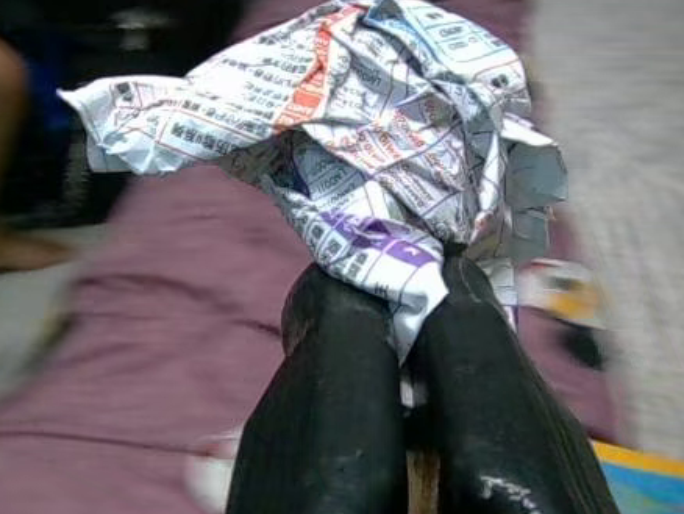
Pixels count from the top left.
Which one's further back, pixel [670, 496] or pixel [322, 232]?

pixel [670, 496]

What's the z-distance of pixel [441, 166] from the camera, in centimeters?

about 9.4 centimetres

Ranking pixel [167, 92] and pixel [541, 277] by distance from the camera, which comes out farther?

pixel [541, 277]

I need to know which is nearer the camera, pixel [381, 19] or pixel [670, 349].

pixel [381, 19]

